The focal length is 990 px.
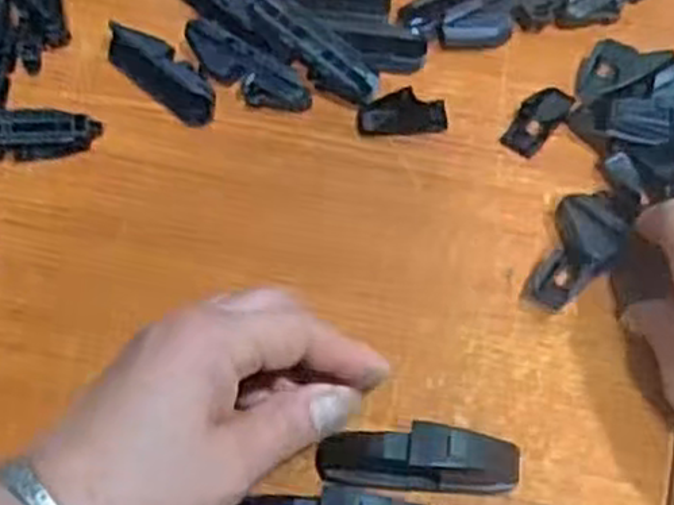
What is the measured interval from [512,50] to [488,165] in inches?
2.88

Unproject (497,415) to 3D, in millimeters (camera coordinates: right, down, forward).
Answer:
(65, 66, 395)

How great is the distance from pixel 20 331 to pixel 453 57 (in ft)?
0.796

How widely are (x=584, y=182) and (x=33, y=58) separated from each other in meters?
0.286

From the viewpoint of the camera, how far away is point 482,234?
44.0cm

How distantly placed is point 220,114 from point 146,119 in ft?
0.119

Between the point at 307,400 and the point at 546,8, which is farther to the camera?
the point at 546,8

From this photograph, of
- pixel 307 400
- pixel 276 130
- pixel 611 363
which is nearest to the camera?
pixel 307 400

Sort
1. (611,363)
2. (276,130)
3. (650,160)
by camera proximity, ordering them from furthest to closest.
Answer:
(276,130) → (650,160) → (611,363)

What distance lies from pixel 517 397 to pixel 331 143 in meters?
0.159

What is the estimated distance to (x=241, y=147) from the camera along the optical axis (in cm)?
48.2

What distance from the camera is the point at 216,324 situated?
0.343 metres

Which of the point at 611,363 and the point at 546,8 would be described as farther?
the point at 546,8

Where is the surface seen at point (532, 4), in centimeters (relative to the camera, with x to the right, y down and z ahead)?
(9.9, -12.5, 49.7)

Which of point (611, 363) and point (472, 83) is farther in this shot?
point (472, 83)

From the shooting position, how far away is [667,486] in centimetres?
37.2

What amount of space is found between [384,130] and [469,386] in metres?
0.142

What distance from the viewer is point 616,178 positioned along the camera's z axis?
44.6 centimetres

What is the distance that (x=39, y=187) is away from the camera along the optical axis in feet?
1.539

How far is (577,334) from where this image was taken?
40.8cm

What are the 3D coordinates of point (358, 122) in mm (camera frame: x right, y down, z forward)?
(11, -63, 482)

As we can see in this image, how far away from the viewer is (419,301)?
0.424m

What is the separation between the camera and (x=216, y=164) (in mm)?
478
